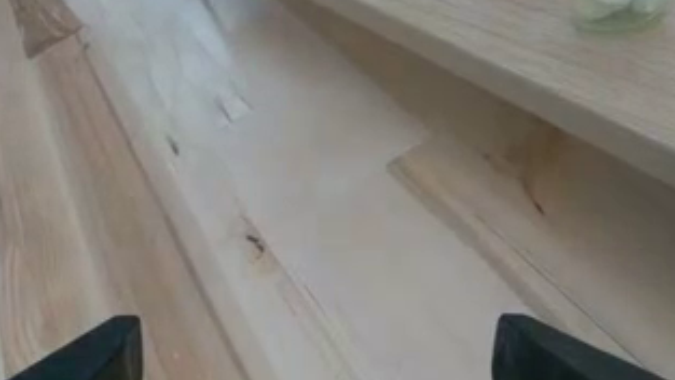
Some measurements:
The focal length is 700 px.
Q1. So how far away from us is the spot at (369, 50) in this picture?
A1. about 30.6 centimetres

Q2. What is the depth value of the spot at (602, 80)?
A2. about 18.5 centimetres

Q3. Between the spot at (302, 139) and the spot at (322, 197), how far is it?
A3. about 3.5 centimetres

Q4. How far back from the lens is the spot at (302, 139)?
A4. about 27.9 centimetres

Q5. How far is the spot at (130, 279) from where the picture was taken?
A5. about 25.3 centimetres

